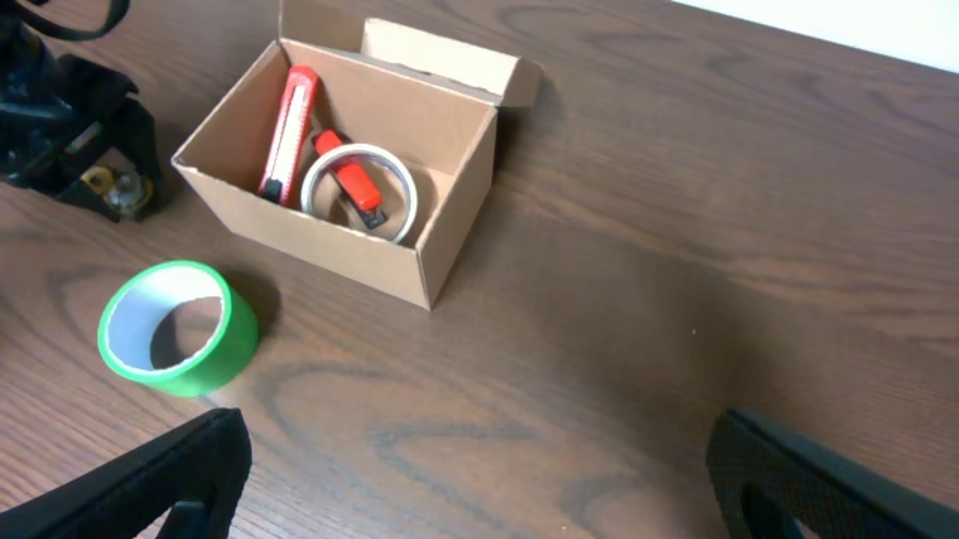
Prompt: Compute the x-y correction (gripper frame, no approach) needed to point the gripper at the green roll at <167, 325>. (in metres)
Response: left by 0.247 m; down by 0.130 m

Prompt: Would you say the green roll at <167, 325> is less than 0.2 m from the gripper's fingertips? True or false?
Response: false

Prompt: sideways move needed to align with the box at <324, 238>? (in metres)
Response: left by 0.107 m

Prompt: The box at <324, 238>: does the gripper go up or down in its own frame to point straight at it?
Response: down

